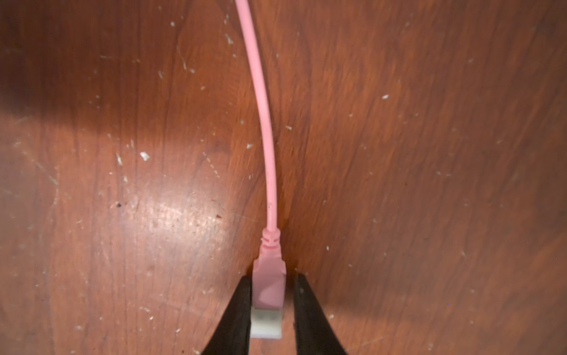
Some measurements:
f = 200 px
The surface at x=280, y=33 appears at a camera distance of 72 mm.
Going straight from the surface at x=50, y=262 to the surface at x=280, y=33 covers 146 mm.
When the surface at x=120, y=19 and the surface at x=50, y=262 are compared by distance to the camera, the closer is the surface at x=120, y=19.
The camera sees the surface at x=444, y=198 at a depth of 84 mm.
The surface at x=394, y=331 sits 101 mm from the camera.
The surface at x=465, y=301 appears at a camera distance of 95 mm.
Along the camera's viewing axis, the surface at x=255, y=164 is 84 mm out.
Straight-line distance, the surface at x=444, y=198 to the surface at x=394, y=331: 68 mm.
